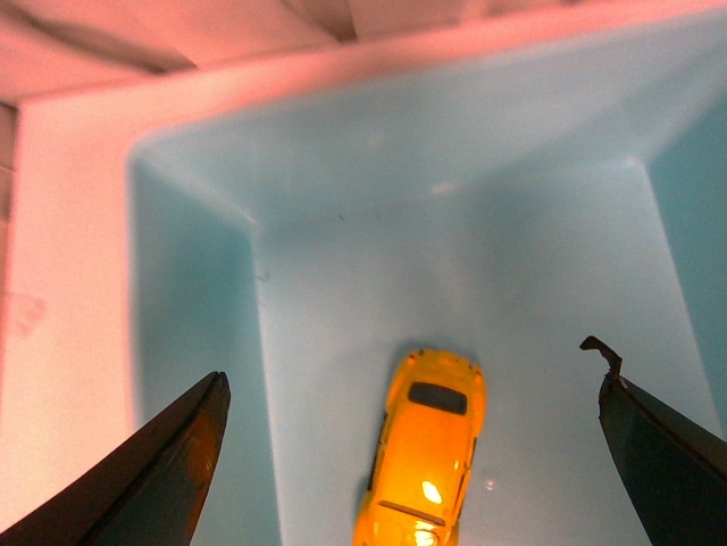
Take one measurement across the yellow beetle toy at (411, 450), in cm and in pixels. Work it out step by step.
True size ≈ 4.2 cm
Edge pixels: (378, 443), (471, 464)
Size in pixels = √((471 - 378)² + (464 - 443)²) = 95 px
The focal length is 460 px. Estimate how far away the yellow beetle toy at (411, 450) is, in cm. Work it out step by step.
Depth = focal length · true size / size in pixels = 460 · 4.2 / 95 = 20.3 cm
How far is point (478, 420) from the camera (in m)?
0.207
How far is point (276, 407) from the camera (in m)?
0.238
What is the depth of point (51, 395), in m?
0.259
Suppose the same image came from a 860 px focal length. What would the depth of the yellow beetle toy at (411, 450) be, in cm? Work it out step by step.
Depth = focal length · true size / size in pixels = 860 · 4.2 / 95 = 38.0 cm
